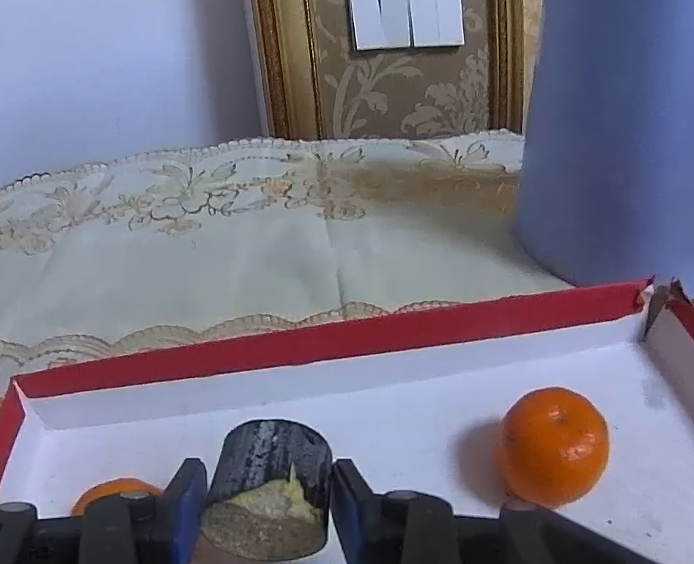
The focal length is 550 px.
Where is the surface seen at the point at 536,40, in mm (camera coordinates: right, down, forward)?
(329, -411, 826)

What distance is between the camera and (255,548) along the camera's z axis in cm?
12.5

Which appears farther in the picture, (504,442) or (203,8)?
(203,8)

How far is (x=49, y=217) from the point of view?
1.413 feet

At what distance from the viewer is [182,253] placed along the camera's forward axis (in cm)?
36.1

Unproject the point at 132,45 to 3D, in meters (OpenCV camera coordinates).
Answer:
(-0.310, -0.367, 0.727)

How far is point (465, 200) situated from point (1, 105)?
71.8 centimetres

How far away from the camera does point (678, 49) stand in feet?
0.74

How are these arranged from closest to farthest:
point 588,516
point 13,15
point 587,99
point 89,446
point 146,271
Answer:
point 588,516 < point 89,446 < point 587,99 < point 146,271 < point 13,15

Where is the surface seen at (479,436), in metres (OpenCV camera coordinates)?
(0.057, 0.063, 0.217)

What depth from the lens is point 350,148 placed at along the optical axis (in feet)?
1.69

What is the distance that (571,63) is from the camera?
0.27 metres

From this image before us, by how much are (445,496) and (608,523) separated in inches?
2.65

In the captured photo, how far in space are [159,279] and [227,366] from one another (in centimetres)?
13.4

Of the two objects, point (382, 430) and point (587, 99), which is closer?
point (382, 430)

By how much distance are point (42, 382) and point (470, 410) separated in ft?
0.63

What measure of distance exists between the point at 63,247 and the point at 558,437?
363 mm

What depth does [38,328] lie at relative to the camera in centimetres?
29.7

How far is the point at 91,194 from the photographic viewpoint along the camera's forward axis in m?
0.46

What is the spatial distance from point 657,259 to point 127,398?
0.29 metres

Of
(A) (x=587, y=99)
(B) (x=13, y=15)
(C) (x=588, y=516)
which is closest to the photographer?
(C) (x=588, y=516)

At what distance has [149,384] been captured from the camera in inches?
8.83

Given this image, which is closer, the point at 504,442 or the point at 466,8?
the point at 504,442
